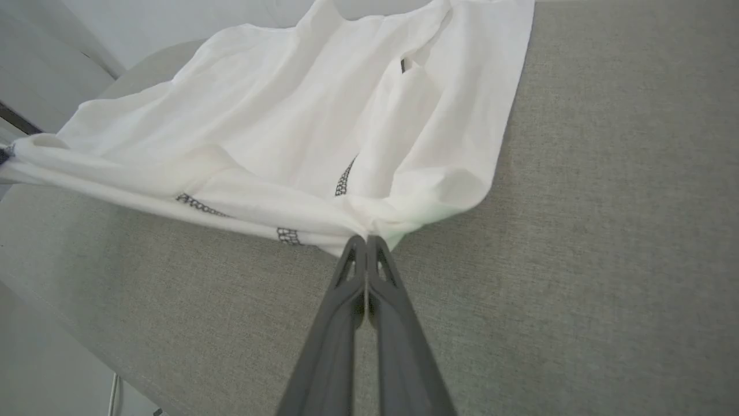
The fabric at pixel 276,132 vs the spot at pixel 609,372, which is nearer the lens? Answer in a sentence.
The spot at pixel 609,372 is the nearer one.

Measure the straight-line distance from the fabric at pixel 276,132 to the spot at pixel 570,345. Round it. Tell me briefly.
25 cm

Please verify whether the lens is less than 40 cm from the spot at pixel 216,338. Write 1 for yes and 0 for no.
1

Length of the straight line joining the spot at pixel 588,145 and the spot at pixel 609,372? Round it. Answer in a sentence.
My estimate is 13 cm.

From the camera, how far is the spot at pixel 570,345? Round it. Answer in a sentence.
I'd estimate 14 cm.

